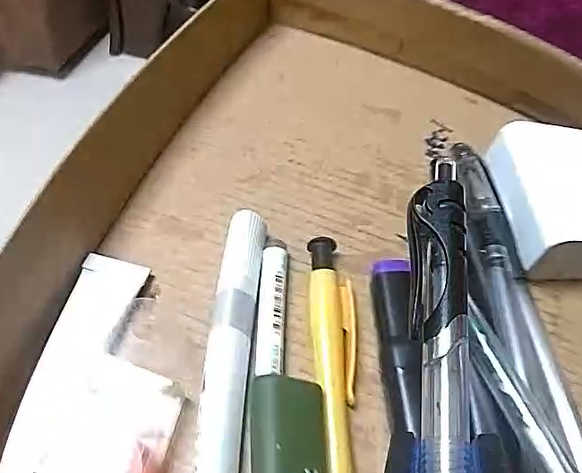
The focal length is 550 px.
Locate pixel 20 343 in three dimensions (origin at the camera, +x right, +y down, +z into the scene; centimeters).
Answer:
(-8.4, 2.8, 15.0)

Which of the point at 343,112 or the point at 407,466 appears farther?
the point at 343,112

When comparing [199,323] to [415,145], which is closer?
[199,323]

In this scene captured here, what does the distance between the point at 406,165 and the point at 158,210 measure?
0.094 metres

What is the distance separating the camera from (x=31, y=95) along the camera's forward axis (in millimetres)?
1311

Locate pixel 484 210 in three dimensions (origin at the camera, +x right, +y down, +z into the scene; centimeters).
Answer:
(6.6, -1.0, 18.0)

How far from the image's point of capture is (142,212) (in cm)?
19.1

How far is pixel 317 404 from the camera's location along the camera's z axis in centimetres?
14.2

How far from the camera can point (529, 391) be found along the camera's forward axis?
138 millimetres

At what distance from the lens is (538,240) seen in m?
0.169

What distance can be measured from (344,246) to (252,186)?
0.041 m

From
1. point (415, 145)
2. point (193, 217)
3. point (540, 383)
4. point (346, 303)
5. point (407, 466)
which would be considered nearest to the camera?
point (407, 466)

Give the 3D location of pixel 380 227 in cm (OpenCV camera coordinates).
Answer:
(3.1, -0.3, 19.1)

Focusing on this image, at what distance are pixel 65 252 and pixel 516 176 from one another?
15.5cm

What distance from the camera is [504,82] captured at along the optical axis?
0.230 meters

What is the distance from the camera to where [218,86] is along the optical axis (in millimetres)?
228

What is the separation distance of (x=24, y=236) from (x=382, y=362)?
112mm

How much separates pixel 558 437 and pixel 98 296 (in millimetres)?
142

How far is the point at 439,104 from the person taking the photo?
23.2 centimetres

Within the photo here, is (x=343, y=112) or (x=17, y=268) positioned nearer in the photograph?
(x=17, y=268)

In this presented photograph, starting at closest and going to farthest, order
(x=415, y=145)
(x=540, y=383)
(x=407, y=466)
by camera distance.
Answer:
(x=407, y=466), (x=540, y=383), (x=415, y=145)

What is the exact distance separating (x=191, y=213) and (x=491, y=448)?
0.129 meters

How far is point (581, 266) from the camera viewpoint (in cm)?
17.6
